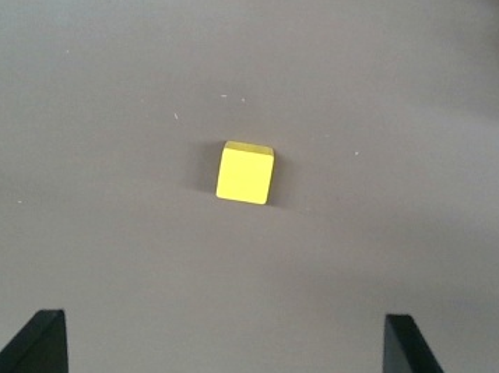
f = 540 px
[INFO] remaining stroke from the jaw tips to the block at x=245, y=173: 359 mm.
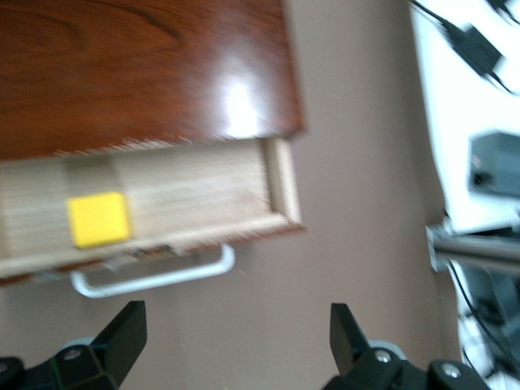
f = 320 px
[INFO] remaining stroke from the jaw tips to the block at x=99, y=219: 161 mm.
